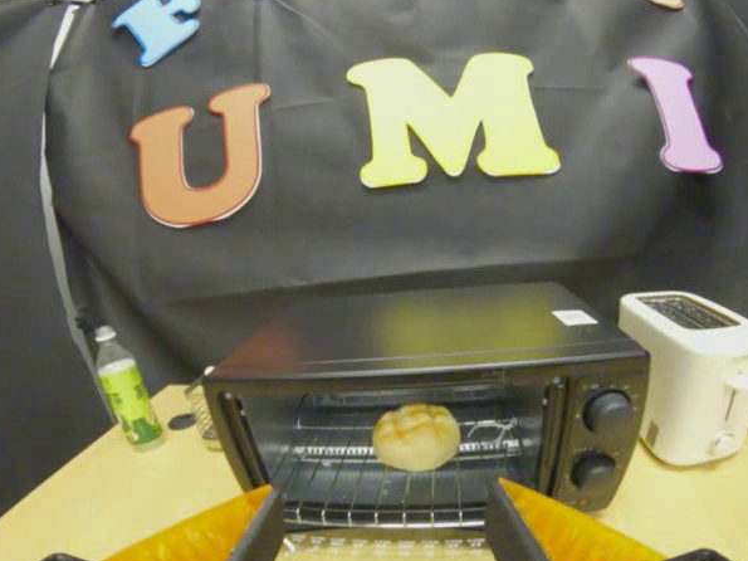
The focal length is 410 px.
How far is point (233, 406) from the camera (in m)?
0.296
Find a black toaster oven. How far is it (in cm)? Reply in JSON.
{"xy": [436, 359], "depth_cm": 26.4}
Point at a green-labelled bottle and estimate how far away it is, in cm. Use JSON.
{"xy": [127, 389], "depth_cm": 47.2}
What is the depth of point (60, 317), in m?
0.680
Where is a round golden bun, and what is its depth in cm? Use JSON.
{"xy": [415, 437], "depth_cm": 30.6}
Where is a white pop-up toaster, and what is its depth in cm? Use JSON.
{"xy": [697, 374], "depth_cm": 29.6}
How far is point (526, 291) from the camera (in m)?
0.407
